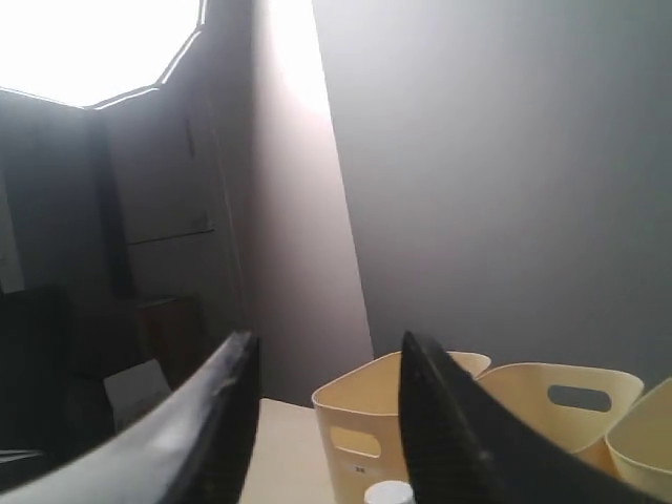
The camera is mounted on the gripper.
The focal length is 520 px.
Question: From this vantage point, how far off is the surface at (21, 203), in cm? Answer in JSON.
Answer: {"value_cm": 276.0}

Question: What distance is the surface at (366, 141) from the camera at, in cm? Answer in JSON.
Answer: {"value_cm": 124.6}

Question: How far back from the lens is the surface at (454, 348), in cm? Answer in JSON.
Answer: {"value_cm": 118.4}

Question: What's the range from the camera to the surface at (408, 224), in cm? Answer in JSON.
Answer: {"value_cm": 120.7}

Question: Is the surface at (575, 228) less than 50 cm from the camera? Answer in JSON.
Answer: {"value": false}

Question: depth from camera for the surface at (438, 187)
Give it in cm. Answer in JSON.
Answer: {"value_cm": 113.1}

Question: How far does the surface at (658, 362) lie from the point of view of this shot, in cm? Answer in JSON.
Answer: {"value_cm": 88.9}

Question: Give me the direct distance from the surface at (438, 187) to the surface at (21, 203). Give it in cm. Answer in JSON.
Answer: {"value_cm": 248.8}

